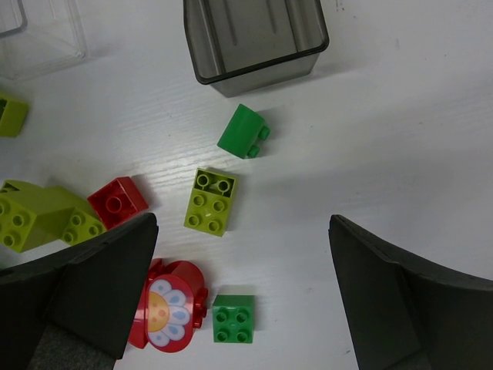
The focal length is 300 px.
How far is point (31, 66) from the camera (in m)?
0.254
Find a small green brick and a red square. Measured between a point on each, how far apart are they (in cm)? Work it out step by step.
Small green brick: at (233, 311), depth: about 23.7 cm
Red square: at (119, 200), depth: about 23.9 cm
Gap in the image plane: about 12.6 cm
Depth gap = 23.9 - 23.7 = 0.2 cm
Distance = sqrt(gap in the image plane^2 + depth gap^2) = sqrt(12.6^2 + 0.2^2) = 12.6 cm
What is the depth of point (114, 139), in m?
0.253
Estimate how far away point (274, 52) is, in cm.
23.5
